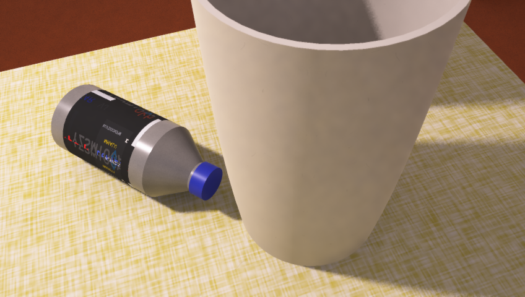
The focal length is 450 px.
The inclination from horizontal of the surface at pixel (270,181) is 88°.
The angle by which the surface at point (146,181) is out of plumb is 16°.
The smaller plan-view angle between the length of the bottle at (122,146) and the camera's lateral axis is 31°.
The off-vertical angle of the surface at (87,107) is 83°.
